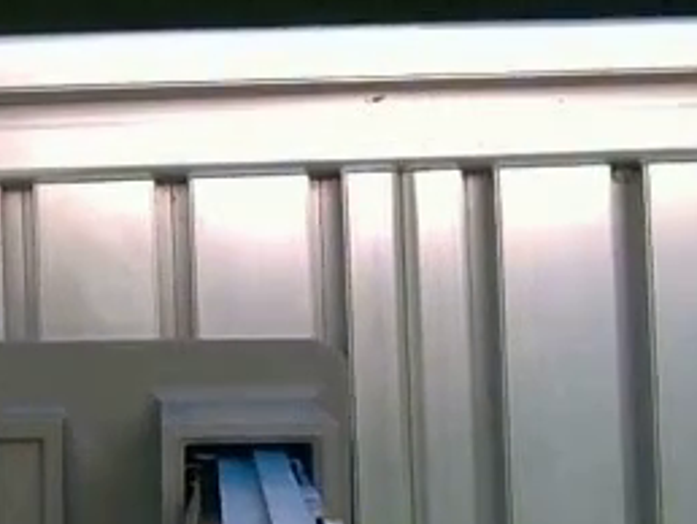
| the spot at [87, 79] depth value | 11 in |
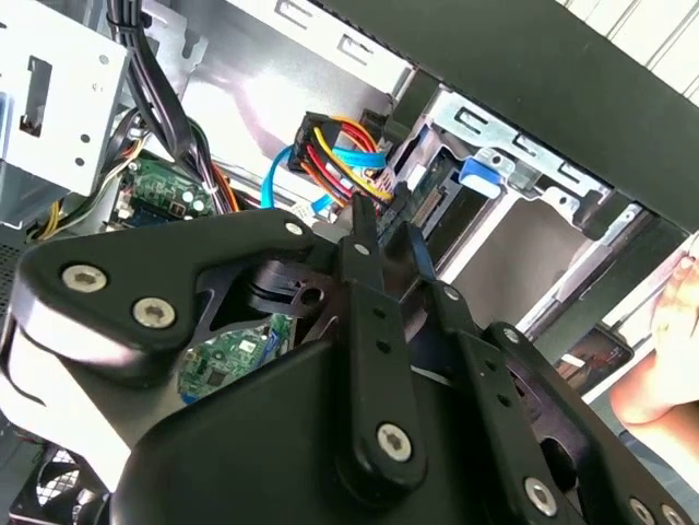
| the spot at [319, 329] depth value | 4 in |
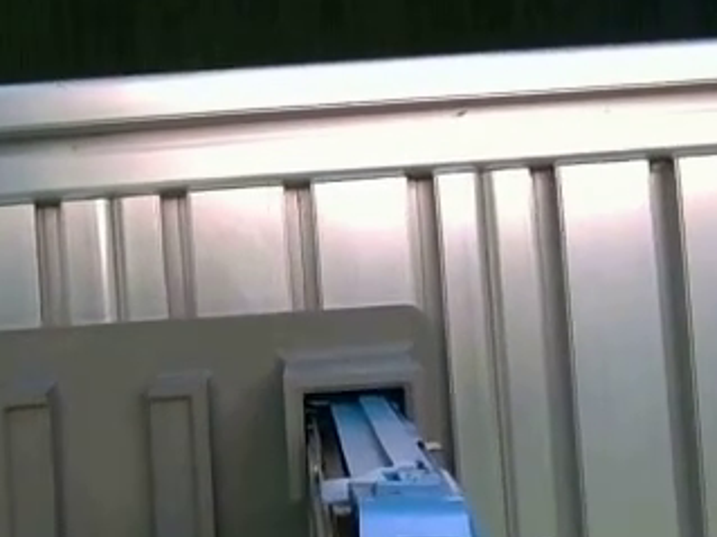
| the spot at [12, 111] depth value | 11 in |
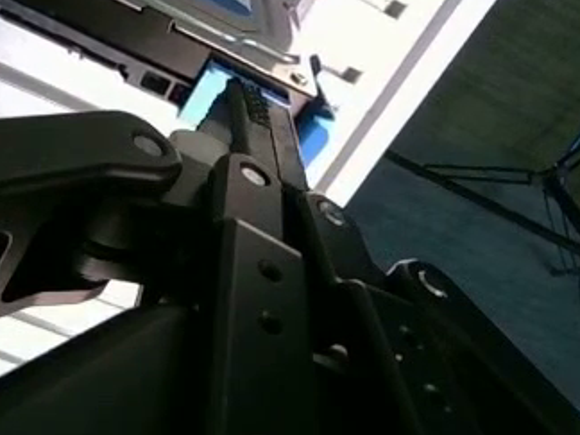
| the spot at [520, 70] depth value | 51 in |
